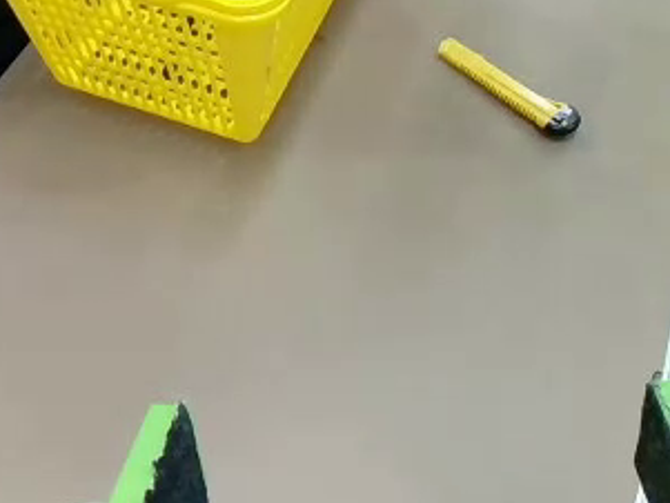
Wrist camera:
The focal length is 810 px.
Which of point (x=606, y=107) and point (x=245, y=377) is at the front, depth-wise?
point (x=245, y=377)
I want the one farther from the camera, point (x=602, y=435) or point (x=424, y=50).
point (x=424, y=50)
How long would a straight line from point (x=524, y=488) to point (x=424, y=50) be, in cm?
39.1
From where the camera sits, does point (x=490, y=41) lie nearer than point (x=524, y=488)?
no
